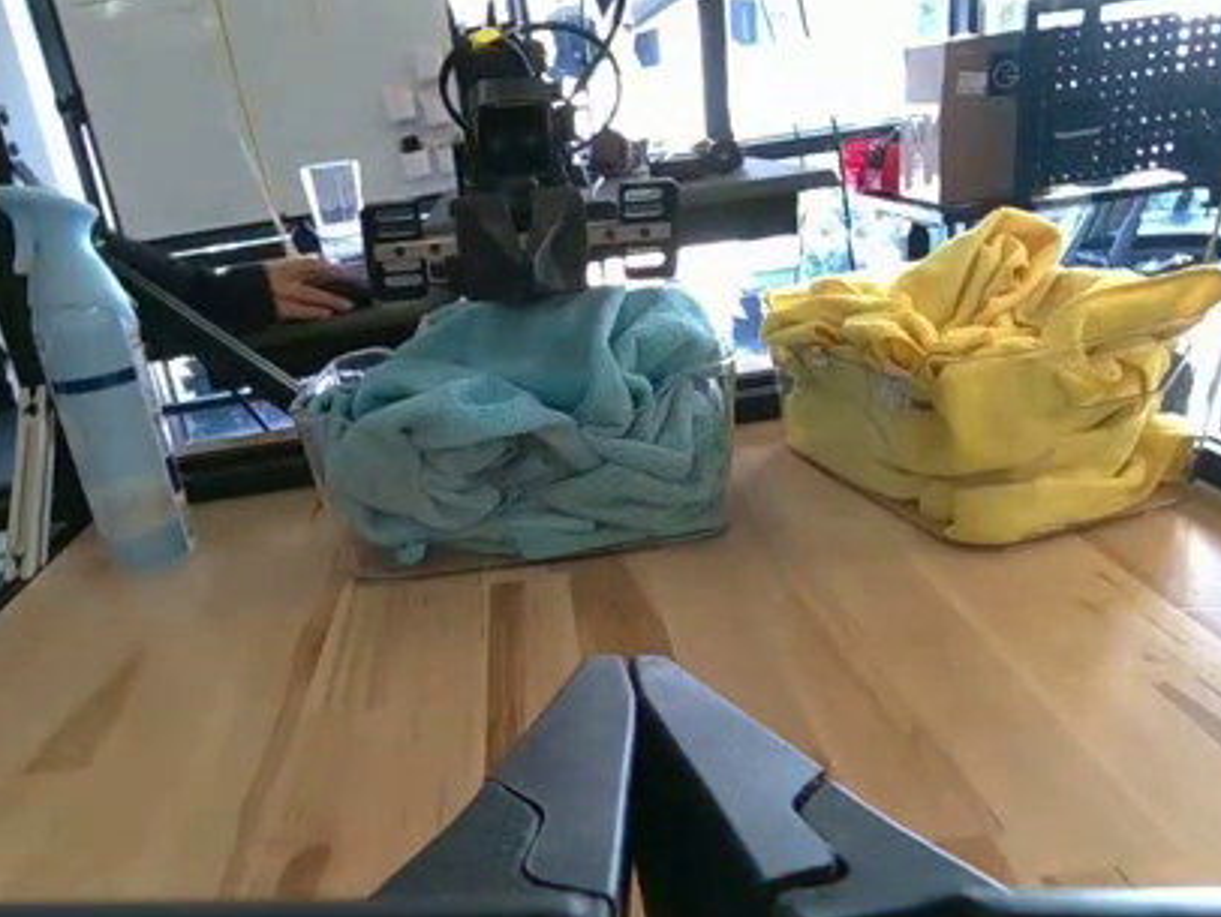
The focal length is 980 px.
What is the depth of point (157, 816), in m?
0.394
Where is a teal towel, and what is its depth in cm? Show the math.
Pixel: (521, 440)
Edges: (315, 452), (727, 406)
Span in pixels = √((727 − 315)² + (452 − 406)²) = 415 px
Real span ≈ 23.2 cm
Distance from the camera = focal length × real span ÷ span in pixels = 980 × 23.2 ÷ 415 = 54.8 cm
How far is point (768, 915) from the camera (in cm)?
6.0
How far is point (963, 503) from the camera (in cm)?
51.6
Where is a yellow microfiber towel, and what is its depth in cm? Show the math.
Pixel: (978, 374)
Edges: (771, 311), (1194, 436)
Span in pixels = √((1194 − 771)² + (436 − 311)²) = 441 px
Real span ≈ 23.6 cm
Distance from the camera = focal length × real span ÷ span in pixels = 980 × 23.6 ÷ 441 = 52.4 cm
